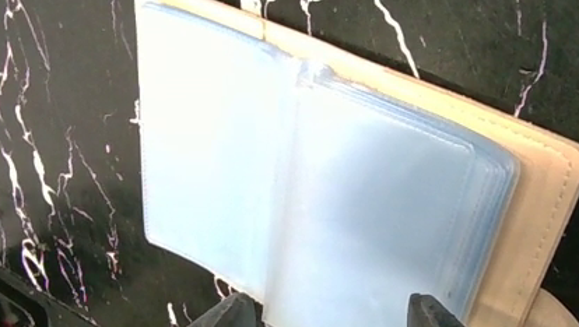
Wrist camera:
Calculate the distance from the surface at (404, 129) to the surface at (207, 282). Measure in cm. No need to be exact. Number only.
=> 13
Please tell me the depth of the surface at (23, 127) as seen from the camera. Measure in cm. No need to be exact. Number only.
=> 32
Report the depth value at the surface at (451, 55). Measure in cm. No need to be exact. Number only.
=> 15
Camera-wise, the surface at (102, 102) or the surface at (404, 129), which is closer?
=> surface at (404, 129)
The surface at (423, 146) — depth? Measure in cm. No need to be exact. Number only.
=> 15
Which is farther away in this picture, the surface at (354, 104) or the surface at (207, 282)?
=> surface at (207, 282)
